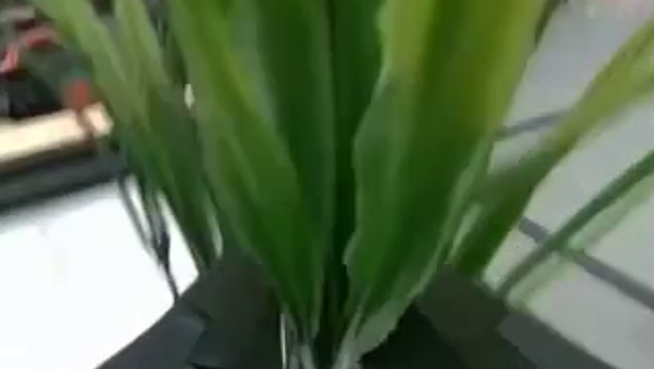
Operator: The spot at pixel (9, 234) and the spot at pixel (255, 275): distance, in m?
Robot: 0.473 meters or so.
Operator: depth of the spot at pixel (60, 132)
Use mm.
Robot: I'd say 624 millimeters.
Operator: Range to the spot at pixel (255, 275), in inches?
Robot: About 3.2 inches from the camera.
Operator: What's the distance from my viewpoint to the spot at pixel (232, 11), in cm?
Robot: Roughly 6.8 centimeters from the viewpoint.
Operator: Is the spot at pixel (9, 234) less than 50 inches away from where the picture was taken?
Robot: Yes.
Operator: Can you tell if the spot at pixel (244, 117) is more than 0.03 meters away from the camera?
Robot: Yes.
